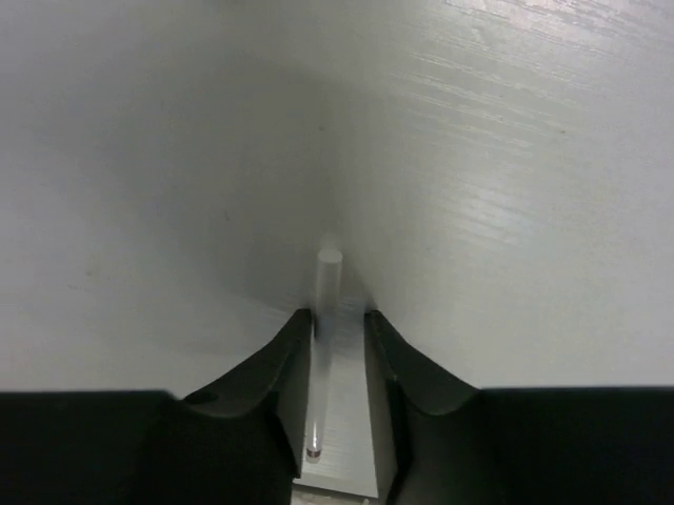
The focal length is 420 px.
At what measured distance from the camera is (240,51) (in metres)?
0.095

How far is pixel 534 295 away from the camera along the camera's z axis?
0.444 feet

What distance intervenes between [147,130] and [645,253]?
0.146 meters

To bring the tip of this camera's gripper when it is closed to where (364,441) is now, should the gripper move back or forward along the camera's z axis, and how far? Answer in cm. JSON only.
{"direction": "forward", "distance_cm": 4.4}

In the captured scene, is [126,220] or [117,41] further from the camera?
[126,220]

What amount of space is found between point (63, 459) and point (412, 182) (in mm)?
98

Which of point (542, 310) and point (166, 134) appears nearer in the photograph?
point (166, 134)

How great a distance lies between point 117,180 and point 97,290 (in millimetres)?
47

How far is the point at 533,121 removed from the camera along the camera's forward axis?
4.00 inches

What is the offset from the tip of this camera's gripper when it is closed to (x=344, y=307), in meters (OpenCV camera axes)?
(0.003, -0.004, -0.007)

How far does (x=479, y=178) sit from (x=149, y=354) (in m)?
0.137

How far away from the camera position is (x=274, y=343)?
0.349 ft

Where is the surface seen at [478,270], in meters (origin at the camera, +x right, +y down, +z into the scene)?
(0.042, 0.004, 0.130)

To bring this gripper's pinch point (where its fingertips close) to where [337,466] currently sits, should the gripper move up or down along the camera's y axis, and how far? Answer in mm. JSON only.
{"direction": "down", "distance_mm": 84}

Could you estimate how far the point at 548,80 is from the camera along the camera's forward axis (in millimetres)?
96

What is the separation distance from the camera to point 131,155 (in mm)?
111

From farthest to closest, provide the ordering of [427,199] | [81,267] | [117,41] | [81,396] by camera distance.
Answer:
[81,267], [427,199], [117,41], [81,396]

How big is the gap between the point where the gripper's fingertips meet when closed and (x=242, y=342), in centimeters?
3.7

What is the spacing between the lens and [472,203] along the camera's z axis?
0.380ft

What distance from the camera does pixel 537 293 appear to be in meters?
0.135

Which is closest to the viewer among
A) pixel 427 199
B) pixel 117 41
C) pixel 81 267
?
pixel 117 41

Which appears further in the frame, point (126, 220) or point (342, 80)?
point (126, 220)

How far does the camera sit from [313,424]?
0.186m

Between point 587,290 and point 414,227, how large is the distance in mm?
62

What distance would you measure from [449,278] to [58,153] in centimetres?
11.9

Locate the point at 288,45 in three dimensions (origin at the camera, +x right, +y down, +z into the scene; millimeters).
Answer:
(-13, -48, 94)

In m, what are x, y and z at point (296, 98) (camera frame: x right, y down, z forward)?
(-0.012, -0.039, 0.101)
